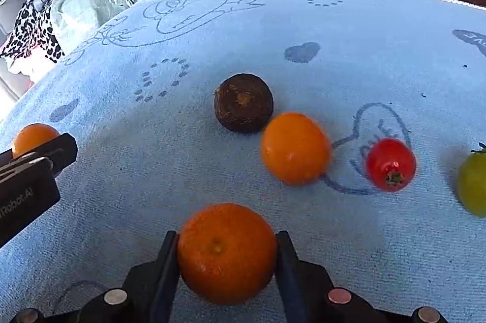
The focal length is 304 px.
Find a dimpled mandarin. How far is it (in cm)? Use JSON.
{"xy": [227, 254], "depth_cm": 9.8}
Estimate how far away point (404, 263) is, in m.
0.123
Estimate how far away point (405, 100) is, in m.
0.194
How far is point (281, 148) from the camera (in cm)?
15.7
